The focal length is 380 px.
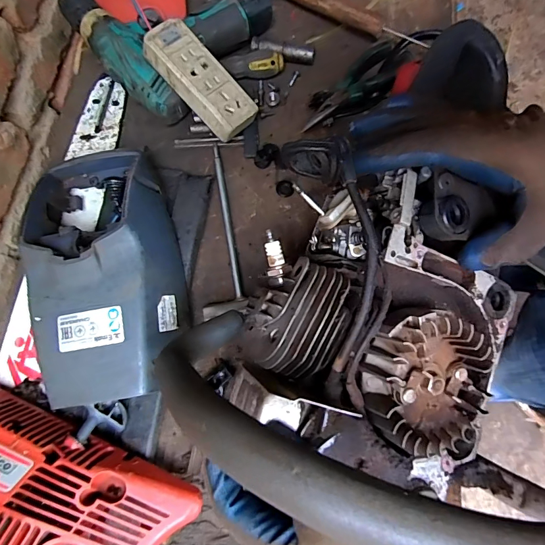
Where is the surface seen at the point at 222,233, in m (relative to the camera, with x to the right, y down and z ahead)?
(-0.056, -0.043, 0.415)

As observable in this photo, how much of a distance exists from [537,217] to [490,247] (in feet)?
0.097

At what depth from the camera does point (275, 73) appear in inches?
17.77

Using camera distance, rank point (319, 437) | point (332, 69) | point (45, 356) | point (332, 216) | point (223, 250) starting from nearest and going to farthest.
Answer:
point (319, 437) → point (332, 216) → point (45, 356) → point (223, 250) → point (332, 69)

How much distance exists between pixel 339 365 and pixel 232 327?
0.114 meters

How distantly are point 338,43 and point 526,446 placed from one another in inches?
46.22

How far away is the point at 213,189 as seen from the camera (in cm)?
42.6

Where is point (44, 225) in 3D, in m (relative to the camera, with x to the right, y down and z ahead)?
(-0.215, -0.044, 0.353)

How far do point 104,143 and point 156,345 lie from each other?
258 millimetres

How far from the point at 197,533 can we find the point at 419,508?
28.3 cm

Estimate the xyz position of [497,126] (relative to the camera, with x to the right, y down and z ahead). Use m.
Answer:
(0.136, -0.088, 0.226)

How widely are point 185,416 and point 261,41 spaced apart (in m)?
0.442

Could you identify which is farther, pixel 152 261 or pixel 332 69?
pixel 332 69

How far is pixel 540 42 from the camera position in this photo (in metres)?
1.173

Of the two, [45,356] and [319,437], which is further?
[45,356]

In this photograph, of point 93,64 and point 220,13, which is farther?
point 93,64

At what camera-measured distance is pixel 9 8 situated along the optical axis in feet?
1.491

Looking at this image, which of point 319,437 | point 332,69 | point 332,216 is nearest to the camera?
point 319,437

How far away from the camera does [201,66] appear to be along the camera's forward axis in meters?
0.397

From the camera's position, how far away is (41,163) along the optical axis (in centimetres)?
54.1

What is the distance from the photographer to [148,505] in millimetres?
297

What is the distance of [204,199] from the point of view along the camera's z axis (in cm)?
40.6

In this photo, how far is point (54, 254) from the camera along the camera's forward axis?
31.8 cm
